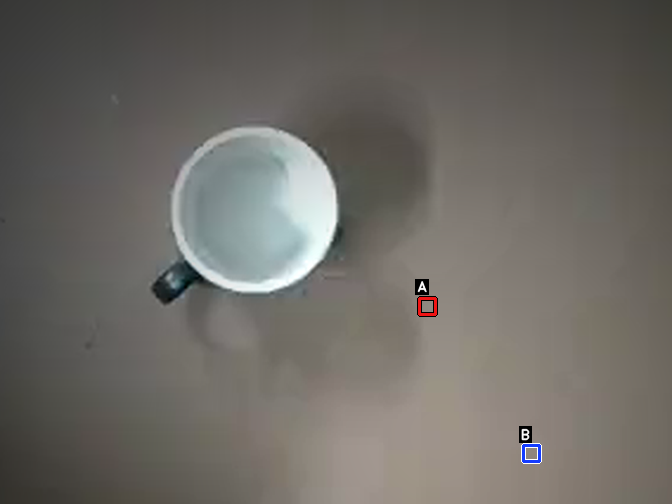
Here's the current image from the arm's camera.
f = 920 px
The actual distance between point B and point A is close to 124 mm.
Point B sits 638 mm from the camera.
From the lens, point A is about 628 mm away.
